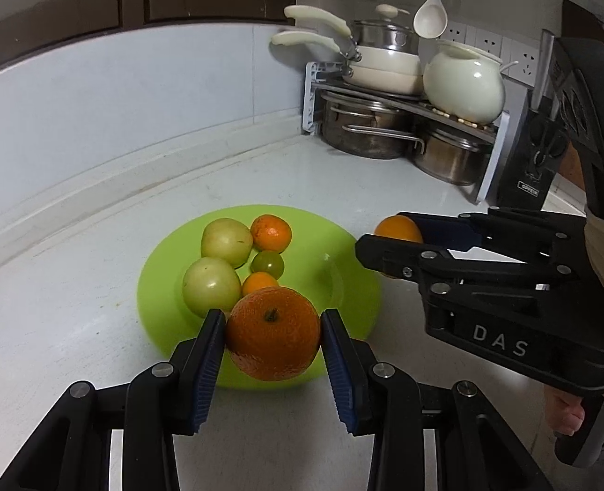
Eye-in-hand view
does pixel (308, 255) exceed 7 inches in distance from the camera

yes

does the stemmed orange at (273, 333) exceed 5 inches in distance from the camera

no

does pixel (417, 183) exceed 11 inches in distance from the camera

yes

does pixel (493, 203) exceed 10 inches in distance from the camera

yes

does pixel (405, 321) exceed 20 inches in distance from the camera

no

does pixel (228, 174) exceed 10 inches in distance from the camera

yes

